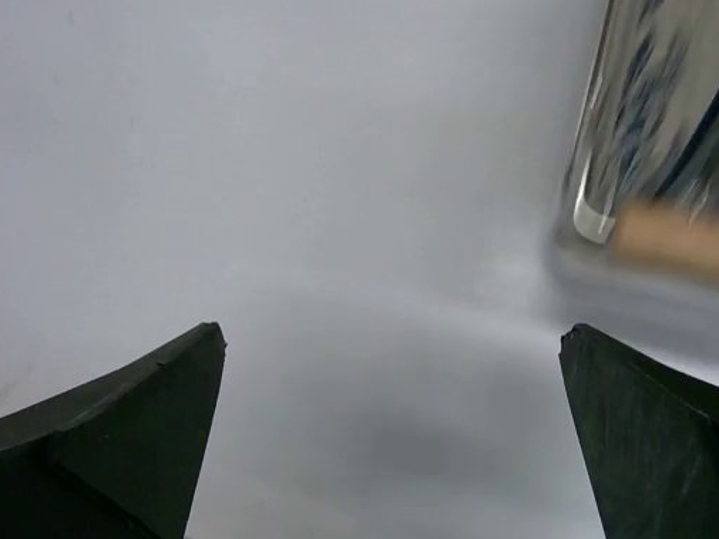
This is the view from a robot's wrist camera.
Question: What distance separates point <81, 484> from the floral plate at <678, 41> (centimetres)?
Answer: 31.4cm

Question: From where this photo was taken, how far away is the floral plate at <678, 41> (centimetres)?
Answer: 27.2cm

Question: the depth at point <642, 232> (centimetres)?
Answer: 13.7cm

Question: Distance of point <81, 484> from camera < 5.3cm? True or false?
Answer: false

